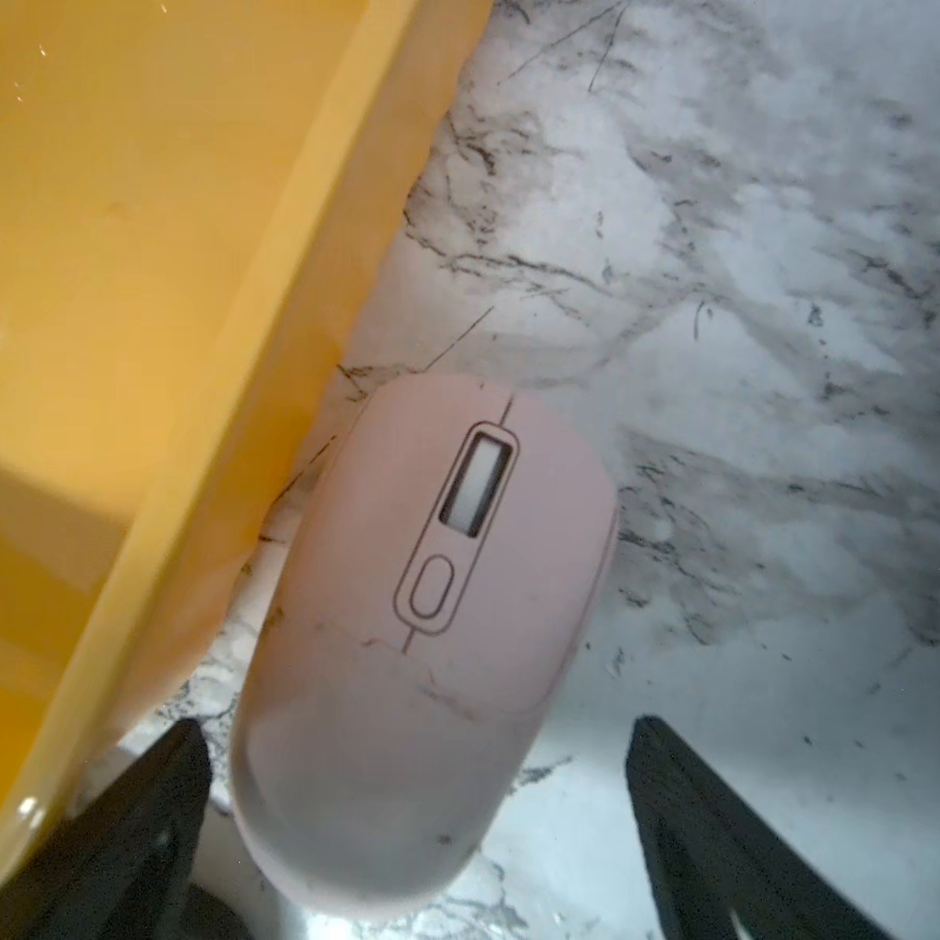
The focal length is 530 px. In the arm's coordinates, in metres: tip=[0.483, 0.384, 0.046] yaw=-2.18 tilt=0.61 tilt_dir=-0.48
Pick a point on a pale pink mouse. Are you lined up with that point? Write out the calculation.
Pale pink mouse: at (422, 634)
Spot straight below the gripper: (428, 759)
Error right in the picture ~ 0.000 m
Error up in the picture ~ 0.022 m
Picture right, in the arm's axes = (cos(yaw), sin(yaw)) = (cos(-2.18), sin(-2.18)) = (-0.572, -0.820)
Picture up, in the arm's axes = (-sin(yaw), cos(yaw)) = (0.820, -0.572)
Move = error right * picture right + error up * picture up = 0.000 * (-0.572, -0.820) + 0.022 * (0.820, -0.572) = (0.018, -0.013) m
New position = tip + move = (0.483, 0.384) + (0.018, -0.013) = (0.501, 0.371) m
Distance to move = sqrt(0.018**2 + (-0.013)**2) = 0.022 m
Lined up (within 0.02 m)? 0.022 >= 0.02, so no
